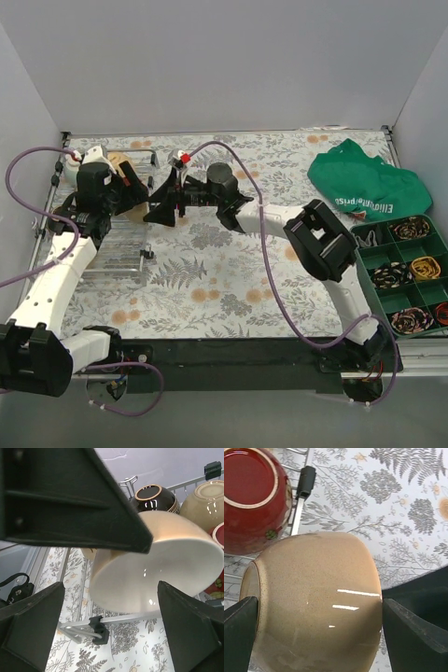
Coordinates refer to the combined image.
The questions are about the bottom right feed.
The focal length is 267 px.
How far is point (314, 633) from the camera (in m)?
0.14
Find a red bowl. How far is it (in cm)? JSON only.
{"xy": [236, 496], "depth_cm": 22.6}
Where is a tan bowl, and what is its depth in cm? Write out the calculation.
Location: (313, 623)
Edge pixels: (258, 612), (382, 612)
Apparent span = 382 − 258 = 124 px
Real span ≈ 6.8 cm
Distance from the camera = focal length × real span / apparent span = 267 × 6.8 / 124 = 14.6 cm
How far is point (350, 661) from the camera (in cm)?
14.4
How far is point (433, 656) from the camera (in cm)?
8.1
